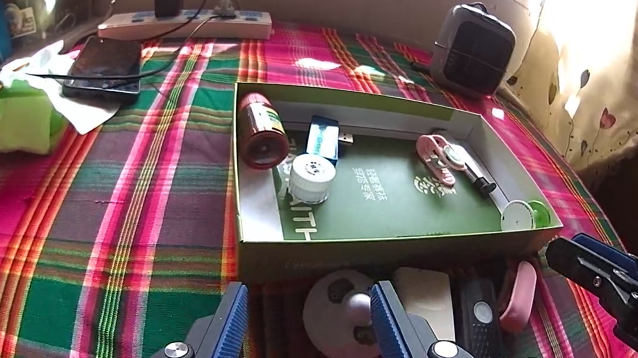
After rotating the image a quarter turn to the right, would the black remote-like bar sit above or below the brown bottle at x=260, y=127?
below

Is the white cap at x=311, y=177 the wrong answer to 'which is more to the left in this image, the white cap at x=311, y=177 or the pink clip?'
no

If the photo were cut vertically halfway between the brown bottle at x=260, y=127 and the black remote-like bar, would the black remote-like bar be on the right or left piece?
right

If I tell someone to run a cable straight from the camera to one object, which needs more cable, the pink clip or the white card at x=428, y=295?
the pink clip

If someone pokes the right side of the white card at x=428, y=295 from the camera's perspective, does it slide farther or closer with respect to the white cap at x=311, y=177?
closer

